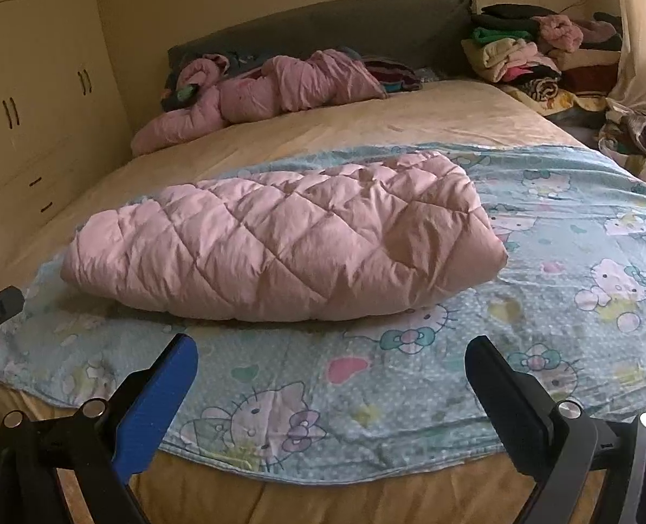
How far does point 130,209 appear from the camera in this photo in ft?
1.535

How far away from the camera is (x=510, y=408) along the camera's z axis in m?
0.075

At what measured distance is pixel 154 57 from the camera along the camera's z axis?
82.69 inches

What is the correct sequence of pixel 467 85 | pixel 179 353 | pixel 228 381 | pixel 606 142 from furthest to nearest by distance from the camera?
pixel 467 85 > pixel 606 142 > pixel 228 381 > pixel 179 353

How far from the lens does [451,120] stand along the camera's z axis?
0.921 meters

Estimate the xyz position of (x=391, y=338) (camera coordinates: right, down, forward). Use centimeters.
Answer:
(6.5, 7.3, 30.9)

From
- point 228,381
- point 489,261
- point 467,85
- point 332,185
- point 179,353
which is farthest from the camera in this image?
point 467,85

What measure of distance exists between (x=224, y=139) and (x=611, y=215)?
1.360m

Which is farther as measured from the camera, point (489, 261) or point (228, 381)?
point (228, 381)

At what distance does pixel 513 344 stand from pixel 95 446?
0.311 metres

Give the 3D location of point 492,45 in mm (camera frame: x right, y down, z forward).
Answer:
(867, -1107, 1276)

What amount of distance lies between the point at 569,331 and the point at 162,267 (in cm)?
43.3

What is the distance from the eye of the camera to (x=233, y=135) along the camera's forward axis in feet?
4.364

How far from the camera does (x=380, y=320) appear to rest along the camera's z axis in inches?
12.89

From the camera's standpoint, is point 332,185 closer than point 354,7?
Yes

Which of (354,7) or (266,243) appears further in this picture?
(354,7)

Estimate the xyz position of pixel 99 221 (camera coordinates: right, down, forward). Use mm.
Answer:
(-347, -59, 430)

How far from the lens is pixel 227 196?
437 mm

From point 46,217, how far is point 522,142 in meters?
2.676

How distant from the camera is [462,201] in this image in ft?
0.969

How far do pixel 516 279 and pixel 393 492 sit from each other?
9.88 inches

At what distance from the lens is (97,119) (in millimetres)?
2142

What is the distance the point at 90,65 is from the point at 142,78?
52.8 centimetres
